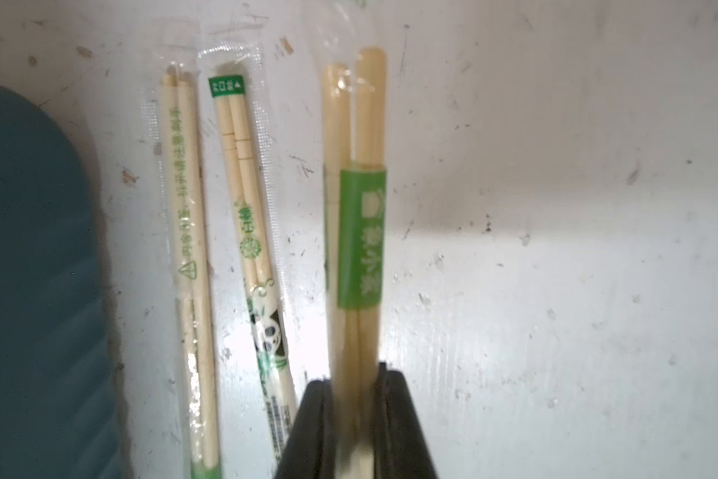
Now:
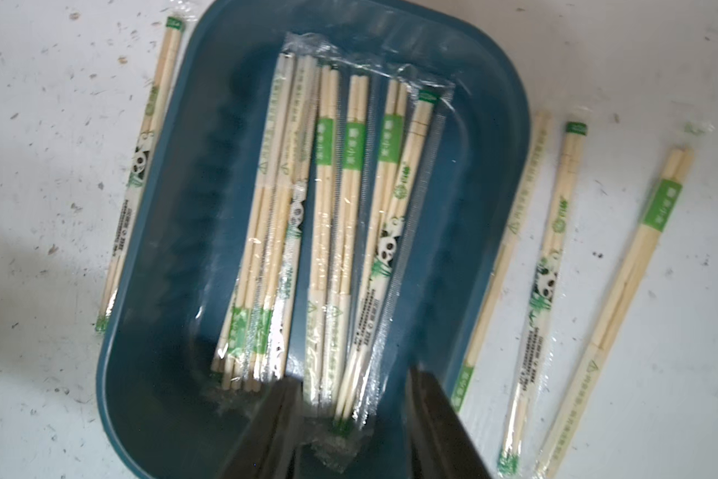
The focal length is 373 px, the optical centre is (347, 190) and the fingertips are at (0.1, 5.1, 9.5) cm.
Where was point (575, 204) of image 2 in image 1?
[270, 203]
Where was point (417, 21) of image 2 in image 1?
out of view
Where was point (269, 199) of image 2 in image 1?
out of view
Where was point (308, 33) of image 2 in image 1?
out of view
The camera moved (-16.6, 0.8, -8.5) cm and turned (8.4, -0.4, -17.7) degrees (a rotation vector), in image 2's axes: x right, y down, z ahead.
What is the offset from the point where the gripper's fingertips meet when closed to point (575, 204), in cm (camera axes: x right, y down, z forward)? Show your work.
Match in image 1: (270, 203)
Lens distortion: small
Without the rotation = (270, 203) rotated by (-8.4, 0.4, 17.7) degrees = (263, 233)
Disparity in x = 263 - 575 = -312 px
Pixels from centre = 263 - 347 = -84 px
Depth = (focal length · move right - pixels from centre · move ahead) / disparity = (373 · (-16.6) - (-84) · (-8.5)) / (-312) = (-6191.8 - 714) / (-312) = -6905.8 / (-312) = 22.1 cm
Right of the camera = (x - centre x) · depth / focal length = (575 - 347) · 22.1 / 373 = 13.5 cm
Down from the camera = (y - centre y) · depth / focal length = (204 - 190) · 22.1 / 373 = 0.8 cm
Offset = (right, down, depth) - fingertips = (13.5, 0.8, 22.1) - (0.1, 5.1, 9.5) = (13.4, -4.3, 12.6) cm
Between the fingers? no
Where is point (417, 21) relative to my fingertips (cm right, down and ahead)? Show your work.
Match in image 1: out of view, so can't triangulate
Depth by eye ≈ 16.9 cm
Right of the camera ≈ 3.2 cm
Down from the camera ≈ -7.2 cm
Offset = (right, down, depth) - fingertips = (3.2, -7.2, 16.9) - (0.1, 5.1, 9.5) = (3.1, -12.3, 7.4) cm
Between the fingers? no
